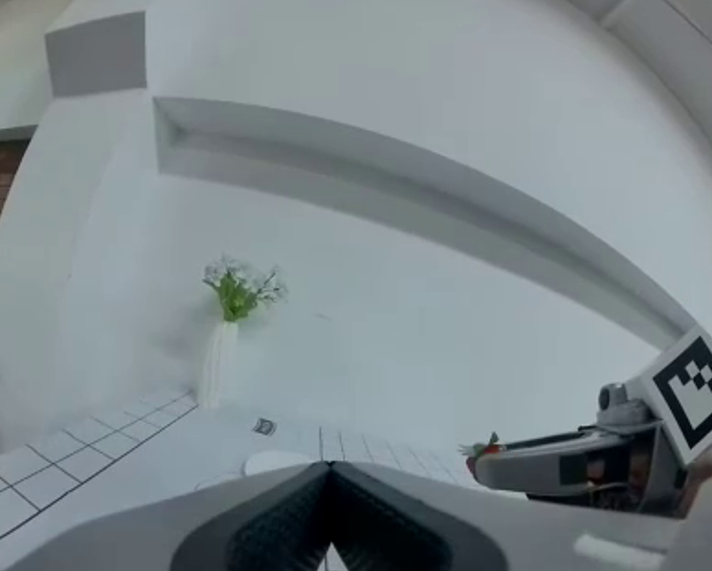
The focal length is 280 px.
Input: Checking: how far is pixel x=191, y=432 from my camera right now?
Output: 41.0 centimetres.
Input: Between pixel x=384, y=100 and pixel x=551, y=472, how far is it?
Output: 78.1 centimetres.
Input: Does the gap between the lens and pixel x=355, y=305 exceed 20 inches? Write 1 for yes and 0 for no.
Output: 1
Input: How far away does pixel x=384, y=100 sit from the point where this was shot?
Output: 65.2 centimetres.
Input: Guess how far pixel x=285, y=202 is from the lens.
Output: 74.0 centimetres.
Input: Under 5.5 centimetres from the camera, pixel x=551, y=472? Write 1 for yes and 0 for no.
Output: 0
